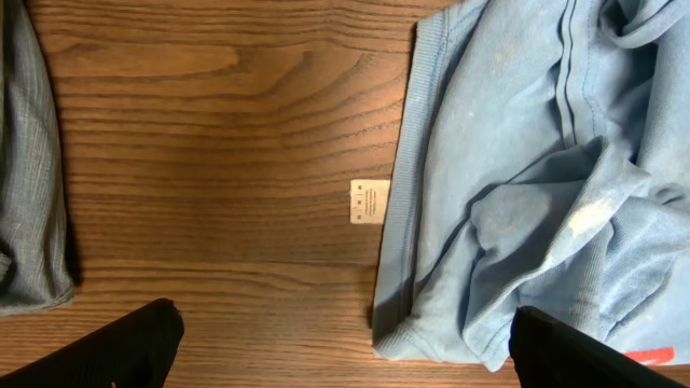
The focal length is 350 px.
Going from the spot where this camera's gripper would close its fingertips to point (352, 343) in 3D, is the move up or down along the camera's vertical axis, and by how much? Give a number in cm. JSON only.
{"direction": "down", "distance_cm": 6.1}

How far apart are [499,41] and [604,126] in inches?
2.88

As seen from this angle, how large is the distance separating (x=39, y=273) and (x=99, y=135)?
0.08 m

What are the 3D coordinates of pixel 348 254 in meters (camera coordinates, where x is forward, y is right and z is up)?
(0.212, 0.002, -0.036)

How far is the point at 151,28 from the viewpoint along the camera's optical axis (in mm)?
183

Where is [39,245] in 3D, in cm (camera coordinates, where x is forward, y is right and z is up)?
(17.8, -15.7, -2.6)

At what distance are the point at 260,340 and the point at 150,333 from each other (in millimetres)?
153

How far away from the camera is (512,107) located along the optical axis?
0.19m

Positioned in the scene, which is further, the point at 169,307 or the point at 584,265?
the point at 584,265

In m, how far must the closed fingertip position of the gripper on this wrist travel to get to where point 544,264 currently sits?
0.12

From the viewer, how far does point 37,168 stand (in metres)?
0.18

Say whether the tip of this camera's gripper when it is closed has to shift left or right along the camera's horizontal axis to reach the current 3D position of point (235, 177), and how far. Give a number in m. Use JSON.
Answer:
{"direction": "left", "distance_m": 0.062}

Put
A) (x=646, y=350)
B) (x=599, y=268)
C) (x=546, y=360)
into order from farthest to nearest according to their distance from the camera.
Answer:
(x=646, y=350) > (x=599, y=268) > (x=546, y=360)

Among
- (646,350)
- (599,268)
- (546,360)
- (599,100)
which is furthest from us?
(646,350)

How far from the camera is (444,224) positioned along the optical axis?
0.20m

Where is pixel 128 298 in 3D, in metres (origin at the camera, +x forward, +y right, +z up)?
(0.215, -0.134, -0.064)

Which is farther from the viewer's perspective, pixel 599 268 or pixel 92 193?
pixel 92 193

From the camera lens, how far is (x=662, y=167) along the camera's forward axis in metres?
0.18

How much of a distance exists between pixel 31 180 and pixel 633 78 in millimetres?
315

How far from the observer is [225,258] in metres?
0.21

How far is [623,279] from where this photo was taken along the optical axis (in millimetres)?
182

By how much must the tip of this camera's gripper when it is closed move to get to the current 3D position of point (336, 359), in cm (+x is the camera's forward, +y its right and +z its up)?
(13.1, -0.5, -7.3)

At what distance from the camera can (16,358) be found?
0.727 feet

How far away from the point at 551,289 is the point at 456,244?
1.98 inches

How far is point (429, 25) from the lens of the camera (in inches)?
7.21

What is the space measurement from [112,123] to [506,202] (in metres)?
0.22

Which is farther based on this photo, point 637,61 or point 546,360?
point 637,61
